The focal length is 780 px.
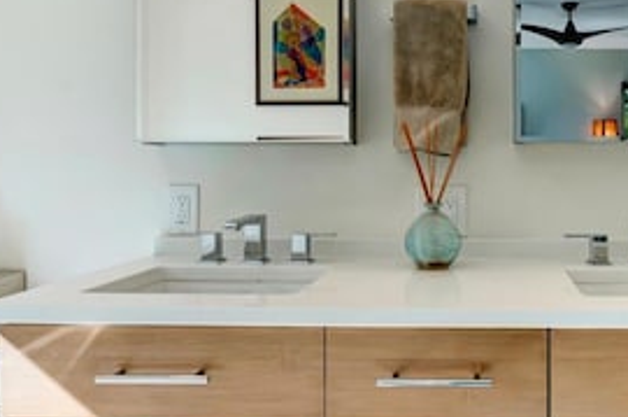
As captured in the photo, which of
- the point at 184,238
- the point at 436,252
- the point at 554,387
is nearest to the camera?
the point at 554,387

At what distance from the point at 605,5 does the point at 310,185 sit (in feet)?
2.81

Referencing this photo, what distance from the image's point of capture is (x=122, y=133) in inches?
83.3

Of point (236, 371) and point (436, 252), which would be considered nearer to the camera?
point (236, 371)

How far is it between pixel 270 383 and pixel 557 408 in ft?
1.52

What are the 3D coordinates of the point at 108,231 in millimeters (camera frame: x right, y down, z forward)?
(-501, 54, 2138)

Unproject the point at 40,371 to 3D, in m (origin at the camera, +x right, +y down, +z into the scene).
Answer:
(-0.43, 0.26, 1.41)

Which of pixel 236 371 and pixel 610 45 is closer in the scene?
pixel 236 371

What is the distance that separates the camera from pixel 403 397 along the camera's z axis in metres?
1.27

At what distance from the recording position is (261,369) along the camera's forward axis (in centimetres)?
133

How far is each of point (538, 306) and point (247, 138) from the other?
0.97 m

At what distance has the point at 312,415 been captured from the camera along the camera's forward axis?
1305 mm

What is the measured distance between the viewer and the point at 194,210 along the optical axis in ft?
6.80

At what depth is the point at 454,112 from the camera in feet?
6.04

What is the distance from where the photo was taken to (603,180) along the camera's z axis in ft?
6.02

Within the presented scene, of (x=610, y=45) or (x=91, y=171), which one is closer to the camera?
(x=610, y=45)

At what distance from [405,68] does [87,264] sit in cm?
95

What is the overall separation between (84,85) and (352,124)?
0.70 metres

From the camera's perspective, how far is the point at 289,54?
1.93 m

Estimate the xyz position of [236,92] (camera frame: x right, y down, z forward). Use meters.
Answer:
(-0.18, -0.29, 1.97)

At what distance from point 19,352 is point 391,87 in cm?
99

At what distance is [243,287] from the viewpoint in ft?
6.10

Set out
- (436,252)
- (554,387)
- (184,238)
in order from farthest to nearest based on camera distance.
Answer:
1. (184,238)
2. (436,252)
3. (554,387)
